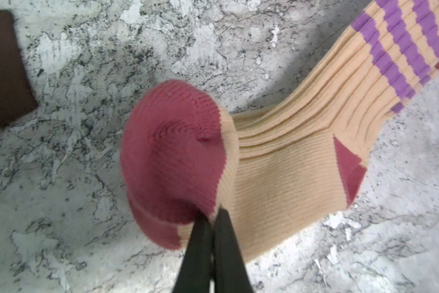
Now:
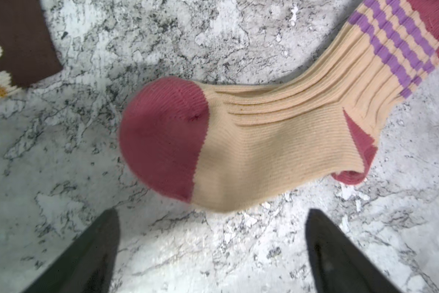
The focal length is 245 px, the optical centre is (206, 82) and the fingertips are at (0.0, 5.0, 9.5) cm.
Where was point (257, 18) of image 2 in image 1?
[235, 41]
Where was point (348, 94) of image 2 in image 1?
[340, 117]
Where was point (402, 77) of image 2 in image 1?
[400, 87]
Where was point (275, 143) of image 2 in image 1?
[266, 181]
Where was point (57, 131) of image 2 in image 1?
[32, 168]
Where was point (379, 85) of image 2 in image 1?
[372, 101]
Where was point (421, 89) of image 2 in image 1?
[417, 105]
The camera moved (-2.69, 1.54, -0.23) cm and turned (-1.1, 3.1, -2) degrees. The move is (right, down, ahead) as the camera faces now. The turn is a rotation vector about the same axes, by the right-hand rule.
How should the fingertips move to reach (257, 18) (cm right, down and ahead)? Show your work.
Same point in image 1: (235, 41)
Lens distortion: small
Corrected for the turn = (235, 41) rotated by (1.1, -3.1, 2) degrees = (223, 37)
Disparity in x = 223 - 257 = -34 px
Pixels from centre = 223 - 206 = 17 px
Depth = (focal length × move right - pixels from centre × move ahead) / disparity = (245 × (-2.69) - 17 × (-0.23)) / (-34) = (-659.05 - (-3.91)) / (-34) = -655.14 / (-34) = 19.3 cm
Right of the camera ≈ 4.0 cm
Down from the camera ≈ -4.7 cm
From the fingertips = (right, down, depth) - fingertips = (4.0, -4.7, 19.3) - (0.0, 5.0, 9.5) = (4.0, -9.7, 9.8) cm
Between the fingers? no
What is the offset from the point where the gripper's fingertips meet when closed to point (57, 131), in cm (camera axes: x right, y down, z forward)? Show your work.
Same point in image 1: (32, 168)
Lens distortion: small
Corrected for the turn = (32, 168) rotated by (1.1, -3.1, 2) degrees = (9, 160)
Disparity in x = 9 - 57 = -48 px
Pixels from centre = 9 - 206 = -197 px
Depth = (focal length × move right - pixels from centre × move ahead) / disparity = (245 × (-2.69) - (-197) × (-0.23)) / (-48) = (-659.05 - 45.31) / (-48) = -704.36 / (-48) = 14.7 cm
Right of the camera ≈ -9.0 cm
Down from the camera ≈ 2.8 cm
From the fingertips = (right, down, depth) - fingertips = (-9.0, 2.8, 14.7) - (0.0, 5.0, 9.5) = (-9.0, -2.2, 5.2) cm
Between the fingers? no
